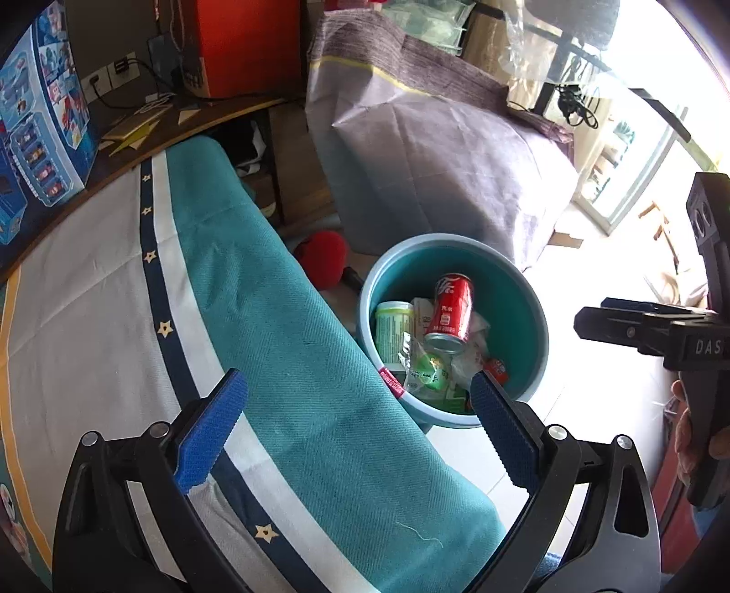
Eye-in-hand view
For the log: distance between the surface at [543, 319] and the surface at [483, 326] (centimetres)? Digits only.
8.6
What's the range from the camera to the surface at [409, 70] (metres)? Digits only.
0.417
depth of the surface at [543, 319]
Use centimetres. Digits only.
28.6
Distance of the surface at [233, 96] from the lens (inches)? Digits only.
15.4
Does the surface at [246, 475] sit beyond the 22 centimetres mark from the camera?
no
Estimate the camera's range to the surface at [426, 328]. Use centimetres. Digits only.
35.1
